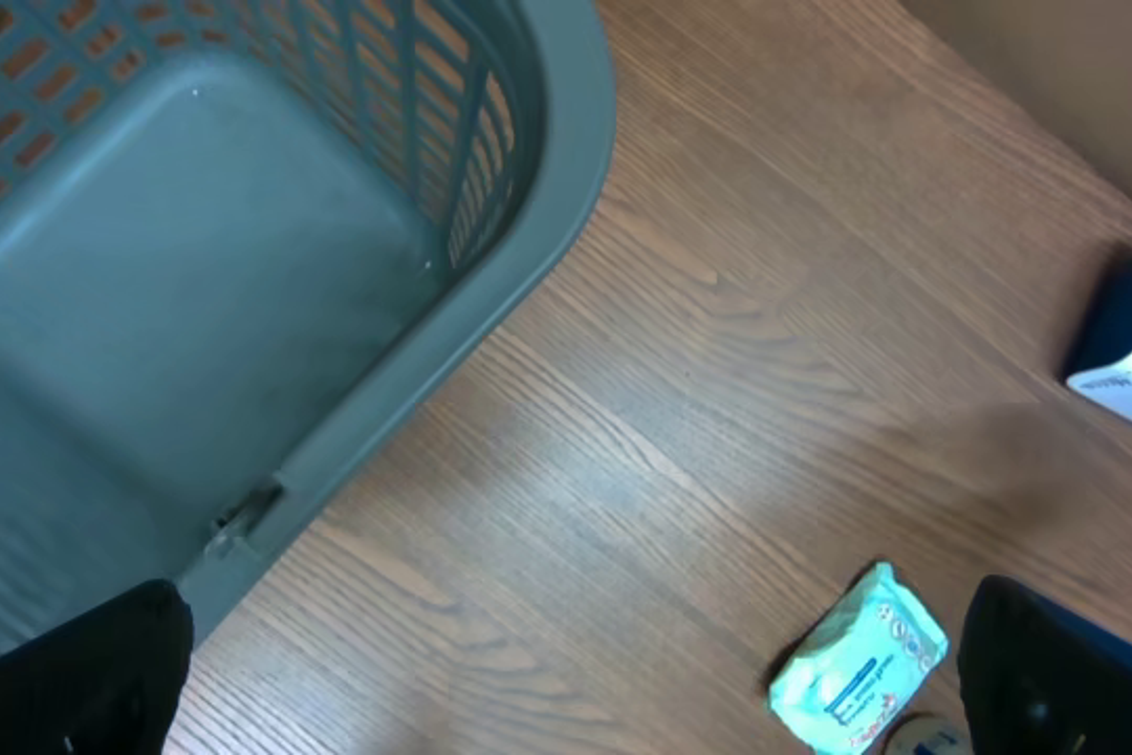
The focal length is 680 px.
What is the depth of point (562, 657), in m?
0.453
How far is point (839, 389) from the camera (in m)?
0.484
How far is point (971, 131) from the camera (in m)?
0.507
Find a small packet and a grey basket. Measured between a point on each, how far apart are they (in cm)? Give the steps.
Small packet: at (850, 680), depth ~ 44.6 cm
Grey basket: at (235, 198), depth ~ 44.0 cm
Offset in the image plane ~ 51.1 cm
Depth offset = 44.6 - 44.0 = 0.6 cm
Total distance = sqrt(offset in the image plane**2 + depth offset**2) = sqrt(51.1**2 + 0.6**2) = 51.1 cm
